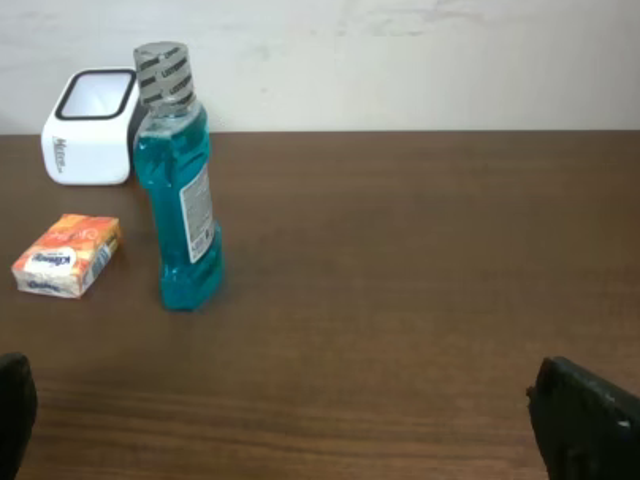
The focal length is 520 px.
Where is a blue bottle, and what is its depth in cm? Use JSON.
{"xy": [175, 144], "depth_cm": 29.7}
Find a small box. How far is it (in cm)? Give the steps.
Location: (57, 266)
Opposite edges: (34, 292), (109, 217)
Span in the image = sqrt((109 - 34)^2 + (292 - 217)^2) = 106 px
Real span ≈ 7.8 cm
Depth = focal length * real span / span in the image = 520 * 7.8 / 106 = 38.3 cm
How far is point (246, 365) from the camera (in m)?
0.32
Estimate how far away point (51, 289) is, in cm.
37.8
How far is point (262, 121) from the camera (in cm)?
63.8
